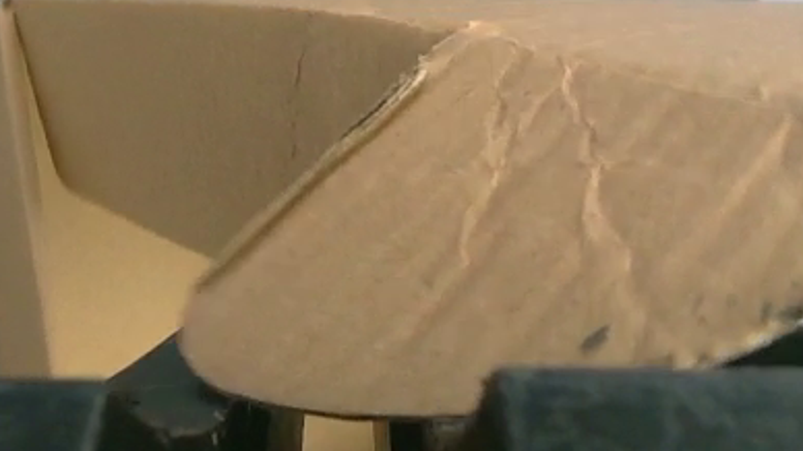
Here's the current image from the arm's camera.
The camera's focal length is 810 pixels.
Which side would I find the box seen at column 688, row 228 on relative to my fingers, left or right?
Right
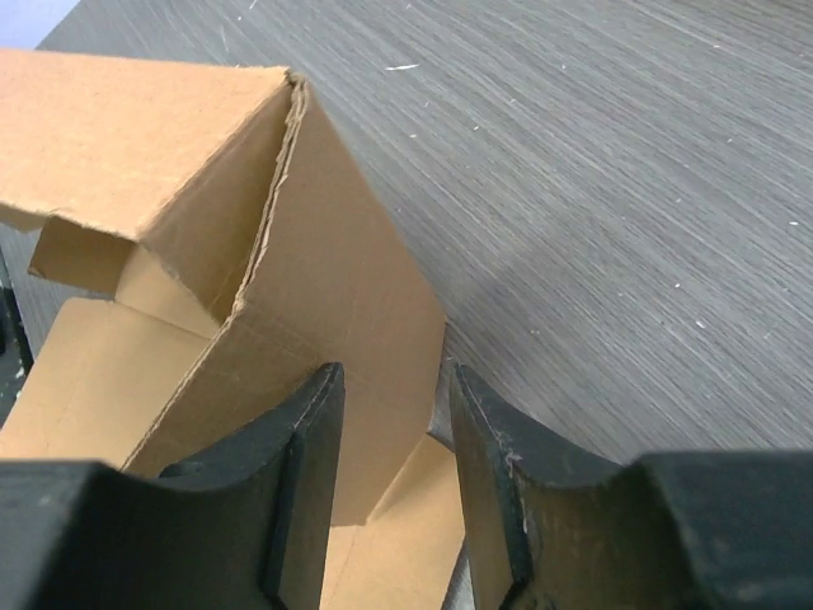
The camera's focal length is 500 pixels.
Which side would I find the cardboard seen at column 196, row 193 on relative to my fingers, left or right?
Left
